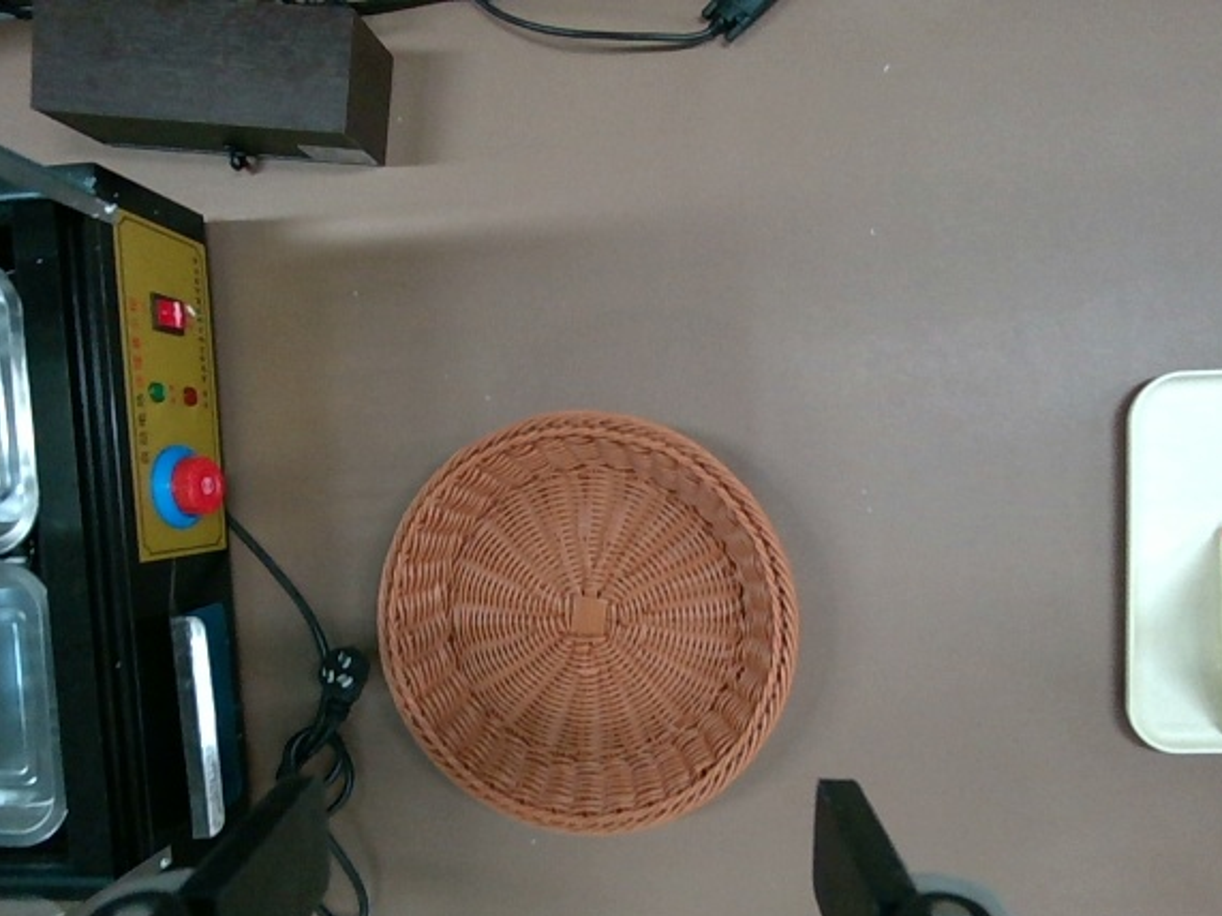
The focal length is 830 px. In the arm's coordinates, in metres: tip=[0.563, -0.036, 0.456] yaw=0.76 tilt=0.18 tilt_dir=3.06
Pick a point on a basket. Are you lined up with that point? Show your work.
Basket: at (587, 617)
Spot straight below the gripper: (691, 575)
Offset right in the picture ≈ -0.076 m
Offset up in the picture ≈ -0.031 m
Picture right, in the arm's axes = (cos(yaw), sin(yaw)) = (cos(0.76), sin(0.76)) = (0.725, 0.689)
Picture up, in the arm's axes = (-sin(yaw), cos(yaw)) = (-0.689, 0.725)
Move = offset right · picture right + offset up · picture up = -0.076 · (0.725, 0.689) + (-0.031) · (-0.689, 0.725) = (-0.034, -0.075) m
Goal = tip + move = (0.563, -0.036) + (-0.034, -0.075) = (0.529, -0.111) m
Length of the move = √((-0.034)² + (-0.075)²) = 0.082 m
Lined up (within 0.02 m)? 0.082 ≥ 0.02, so no
